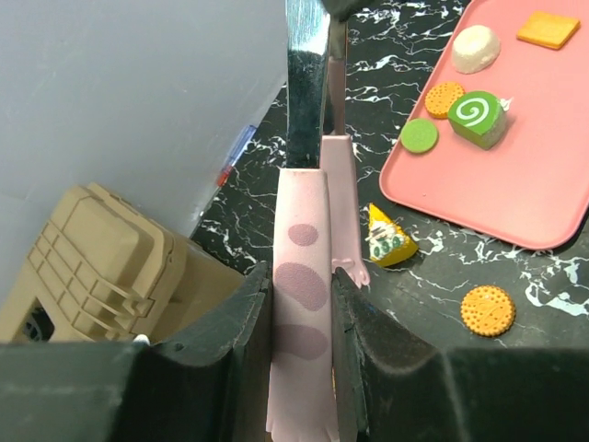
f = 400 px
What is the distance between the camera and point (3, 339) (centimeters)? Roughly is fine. 48cm or so.
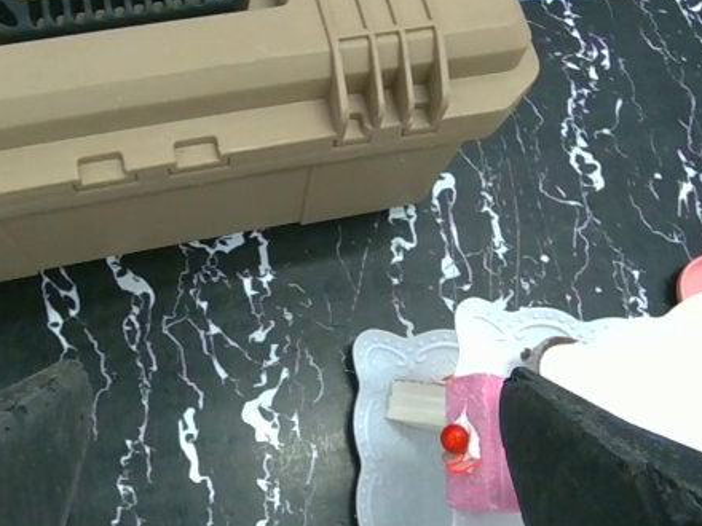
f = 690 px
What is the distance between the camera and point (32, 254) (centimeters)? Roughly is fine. 45cm or so.
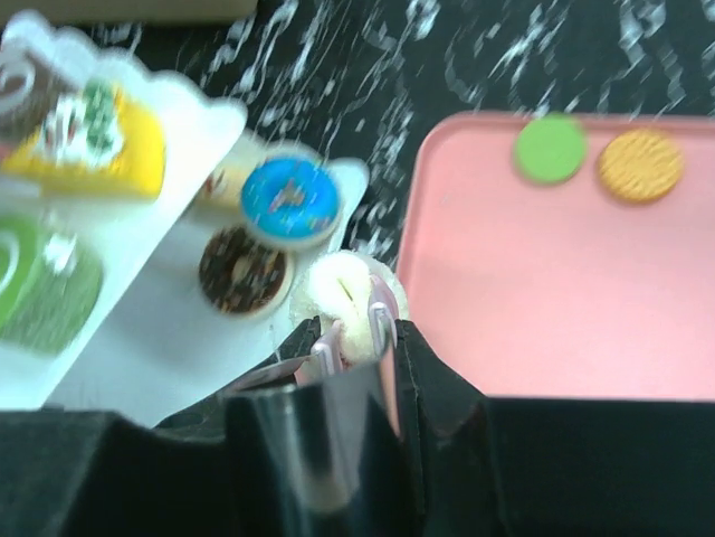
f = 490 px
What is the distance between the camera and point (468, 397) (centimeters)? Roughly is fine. 8cm or so.
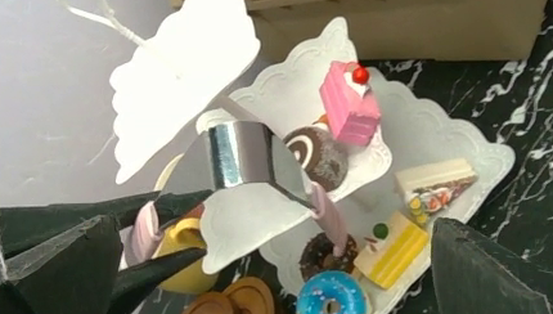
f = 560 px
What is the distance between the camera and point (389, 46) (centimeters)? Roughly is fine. 62cm or so.
